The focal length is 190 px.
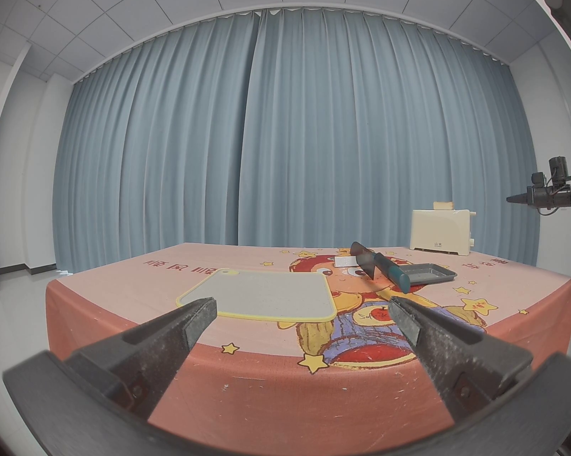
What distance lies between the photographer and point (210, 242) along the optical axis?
127.2cm

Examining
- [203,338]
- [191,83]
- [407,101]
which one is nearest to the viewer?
[203,338]

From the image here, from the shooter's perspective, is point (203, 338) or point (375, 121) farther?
point (375, 121)

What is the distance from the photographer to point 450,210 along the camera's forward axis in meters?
0.52

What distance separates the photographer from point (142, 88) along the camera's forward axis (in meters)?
1.23

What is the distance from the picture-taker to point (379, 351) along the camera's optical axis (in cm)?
16.9

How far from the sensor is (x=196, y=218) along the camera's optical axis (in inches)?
50.47

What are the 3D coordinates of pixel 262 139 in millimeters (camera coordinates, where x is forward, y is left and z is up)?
(1203, 167, 607)

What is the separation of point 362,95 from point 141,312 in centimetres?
158.4

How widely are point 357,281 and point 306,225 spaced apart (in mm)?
854

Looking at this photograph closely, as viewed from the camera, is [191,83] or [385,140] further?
[191,83]

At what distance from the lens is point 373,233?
3.939 feet

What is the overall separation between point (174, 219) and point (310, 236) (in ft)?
3.35

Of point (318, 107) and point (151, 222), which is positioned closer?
point (318, 107)

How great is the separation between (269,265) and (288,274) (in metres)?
0.09

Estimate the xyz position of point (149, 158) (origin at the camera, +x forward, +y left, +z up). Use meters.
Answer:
(1.279, 1.130, 0.549)

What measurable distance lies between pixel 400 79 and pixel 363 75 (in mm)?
313

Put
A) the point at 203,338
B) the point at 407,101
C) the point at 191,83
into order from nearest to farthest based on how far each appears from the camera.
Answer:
the point at 203,338 < the point at 407,101 < the point at 191,83

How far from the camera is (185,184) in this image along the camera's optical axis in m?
1.27

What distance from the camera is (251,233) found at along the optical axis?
1.25 m

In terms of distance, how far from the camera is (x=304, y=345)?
19.3 cm

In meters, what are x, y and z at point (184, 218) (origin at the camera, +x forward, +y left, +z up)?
(1.295, 0.751, 0.056)

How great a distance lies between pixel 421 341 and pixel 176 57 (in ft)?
7.43
